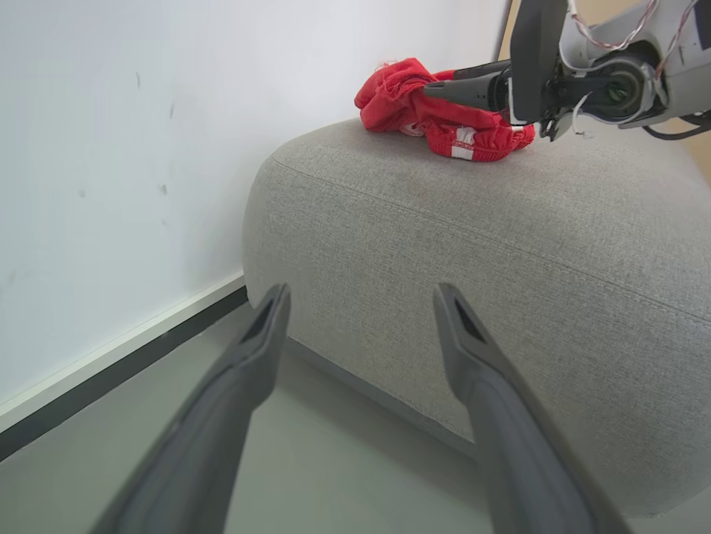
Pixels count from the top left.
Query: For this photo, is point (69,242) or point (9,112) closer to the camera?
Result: The nearer one is point (9,112).
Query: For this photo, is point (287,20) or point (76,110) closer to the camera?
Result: The nearer one is point (76,110).
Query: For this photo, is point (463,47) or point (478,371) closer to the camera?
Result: The nearer one is point (478,371).
